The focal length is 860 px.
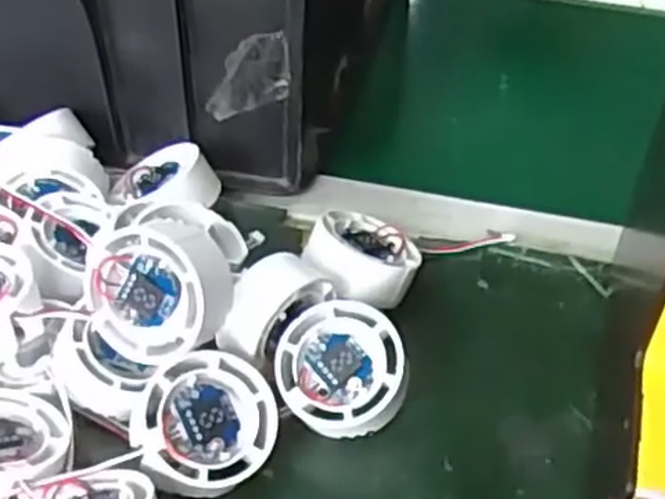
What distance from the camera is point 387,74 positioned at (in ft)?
2.465

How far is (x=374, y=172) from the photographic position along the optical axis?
0.775m

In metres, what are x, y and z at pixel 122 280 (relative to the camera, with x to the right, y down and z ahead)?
(-0.084, 0.012, 0.347)

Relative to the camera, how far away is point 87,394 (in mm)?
364

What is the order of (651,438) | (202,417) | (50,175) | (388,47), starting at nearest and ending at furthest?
(651,438)
(202,417)
(50,175)
(388,47)

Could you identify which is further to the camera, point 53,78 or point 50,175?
point 53,78

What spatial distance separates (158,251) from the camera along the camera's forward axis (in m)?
0.333

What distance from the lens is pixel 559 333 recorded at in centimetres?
41.6

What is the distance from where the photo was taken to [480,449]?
361 mm

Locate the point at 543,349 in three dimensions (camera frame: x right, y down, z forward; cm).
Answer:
(10.1, 4.8, 40.8)

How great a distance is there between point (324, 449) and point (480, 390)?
0.075 metres

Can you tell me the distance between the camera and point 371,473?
0.357 m

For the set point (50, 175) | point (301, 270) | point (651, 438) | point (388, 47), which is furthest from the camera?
point (388, 47)

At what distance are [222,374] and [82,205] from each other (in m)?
0.135

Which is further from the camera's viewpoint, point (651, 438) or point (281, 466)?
point (281, 466)

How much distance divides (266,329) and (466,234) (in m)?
0.154

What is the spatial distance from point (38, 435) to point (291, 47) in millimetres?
215

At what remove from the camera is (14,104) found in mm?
515

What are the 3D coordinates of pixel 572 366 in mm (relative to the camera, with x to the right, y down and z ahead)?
(112, 55, 400)

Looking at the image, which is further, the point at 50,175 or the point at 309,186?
the point at 309,186

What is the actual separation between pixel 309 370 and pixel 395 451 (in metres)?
0.050

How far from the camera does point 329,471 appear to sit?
1.181 feet

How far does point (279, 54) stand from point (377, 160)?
0.341m
